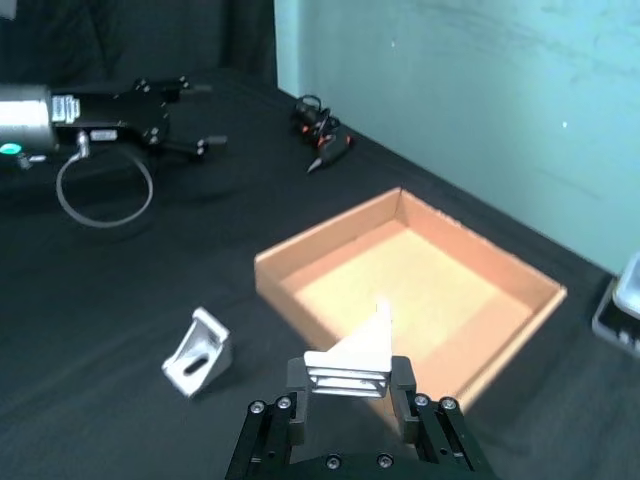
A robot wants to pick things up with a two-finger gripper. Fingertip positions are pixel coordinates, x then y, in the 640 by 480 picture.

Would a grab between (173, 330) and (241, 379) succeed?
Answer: Yes

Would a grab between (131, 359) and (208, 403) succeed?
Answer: No

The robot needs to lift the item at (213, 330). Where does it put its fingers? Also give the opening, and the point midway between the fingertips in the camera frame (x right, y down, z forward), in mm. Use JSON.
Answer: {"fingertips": [[174, 339], [221, 383]], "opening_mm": 56, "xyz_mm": [-92, 91, 296]}

